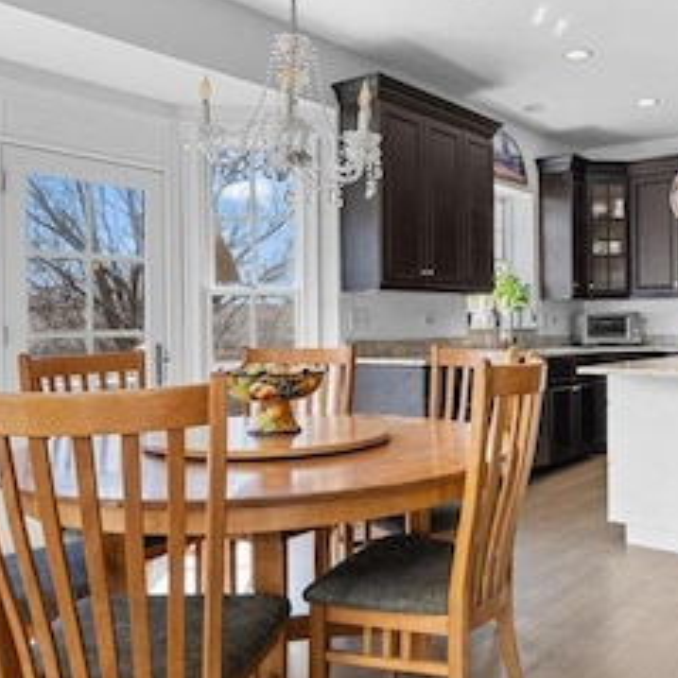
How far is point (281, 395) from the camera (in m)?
2.332
